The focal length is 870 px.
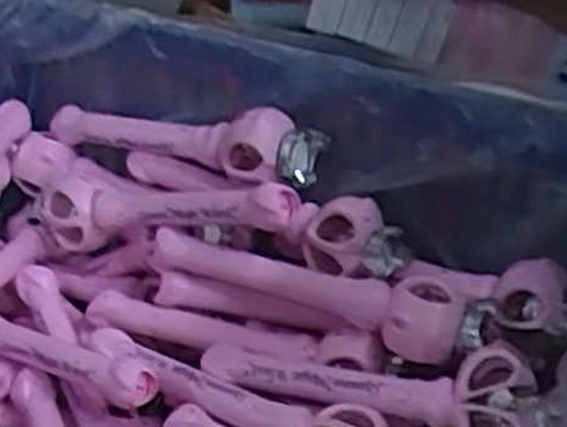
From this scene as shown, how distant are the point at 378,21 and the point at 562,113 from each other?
0.21 m

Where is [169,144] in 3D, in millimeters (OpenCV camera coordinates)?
(-130, -79, 993)

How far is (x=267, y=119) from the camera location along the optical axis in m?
0.92

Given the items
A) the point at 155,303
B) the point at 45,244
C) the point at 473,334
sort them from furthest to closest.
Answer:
1. the point at 45,244
2. the point at 155,303
3. the point at 473,334

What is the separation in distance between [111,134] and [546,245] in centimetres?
50.2

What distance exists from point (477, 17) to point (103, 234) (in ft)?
1.55

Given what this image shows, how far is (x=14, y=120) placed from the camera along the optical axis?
1046 millimetres

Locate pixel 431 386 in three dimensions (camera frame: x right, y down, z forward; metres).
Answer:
(0.139, 0.164, 0.830)

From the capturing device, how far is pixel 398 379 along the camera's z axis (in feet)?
2.79

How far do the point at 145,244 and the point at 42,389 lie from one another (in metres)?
0.21

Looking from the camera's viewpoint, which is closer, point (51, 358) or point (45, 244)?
point (51, 358)

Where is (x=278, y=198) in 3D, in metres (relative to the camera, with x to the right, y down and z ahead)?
(-0.005, -0.014, 0.853)

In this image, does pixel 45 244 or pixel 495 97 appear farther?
pixel 45 244

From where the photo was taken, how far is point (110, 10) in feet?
3.19

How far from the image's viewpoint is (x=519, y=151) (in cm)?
86.4

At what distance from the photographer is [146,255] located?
1012 millimetres

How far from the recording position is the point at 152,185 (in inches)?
40.72

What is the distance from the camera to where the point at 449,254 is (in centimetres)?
93.2

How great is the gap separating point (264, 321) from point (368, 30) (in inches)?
13.20

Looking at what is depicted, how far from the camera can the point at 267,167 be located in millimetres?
911

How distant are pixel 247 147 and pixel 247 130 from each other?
1.9 cm

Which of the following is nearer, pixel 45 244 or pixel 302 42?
pixel 302 42

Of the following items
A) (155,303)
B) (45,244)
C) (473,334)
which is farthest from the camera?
(45,244)
